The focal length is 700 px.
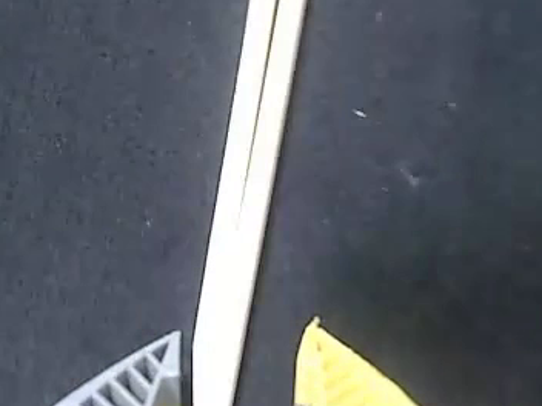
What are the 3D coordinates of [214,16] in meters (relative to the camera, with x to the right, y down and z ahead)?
(-0.013, -0.044, 0.167)

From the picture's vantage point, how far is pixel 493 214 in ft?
0.50

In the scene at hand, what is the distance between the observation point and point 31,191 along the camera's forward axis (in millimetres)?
174

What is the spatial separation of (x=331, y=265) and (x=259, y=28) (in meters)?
0.06

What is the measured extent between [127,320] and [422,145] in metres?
0.08

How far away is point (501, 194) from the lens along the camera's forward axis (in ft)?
0.50

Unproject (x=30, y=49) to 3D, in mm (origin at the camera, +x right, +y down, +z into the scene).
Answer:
(-61, -39, 177)

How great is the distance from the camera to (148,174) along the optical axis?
0.17 m

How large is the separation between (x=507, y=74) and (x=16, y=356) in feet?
0.43

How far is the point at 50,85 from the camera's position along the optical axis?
0.17 metres

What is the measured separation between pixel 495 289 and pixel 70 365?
0.10 m

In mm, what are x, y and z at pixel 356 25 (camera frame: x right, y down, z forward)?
(19, -39, 161)

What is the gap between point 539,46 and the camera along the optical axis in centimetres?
15.3

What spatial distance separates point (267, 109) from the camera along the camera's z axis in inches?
6.39

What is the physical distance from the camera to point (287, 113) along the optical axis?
0.16m

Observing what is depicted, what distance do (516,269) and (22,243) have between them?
11.6cm

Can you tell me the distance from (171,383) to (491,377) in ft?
0.23

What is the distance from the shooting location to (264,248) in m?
0.16
